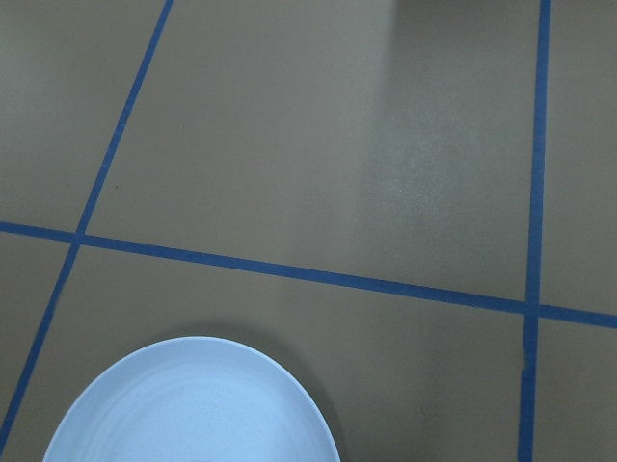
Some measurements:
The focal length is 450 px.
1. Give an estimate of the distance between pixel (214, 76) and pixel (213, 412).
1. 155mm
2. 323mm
2. 323mm
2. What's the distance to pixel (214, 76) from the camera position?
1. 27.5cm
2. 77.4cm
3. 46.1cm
3. 46.1cm
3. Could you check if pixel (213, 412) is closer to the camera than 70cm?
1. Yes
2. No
1. Yes
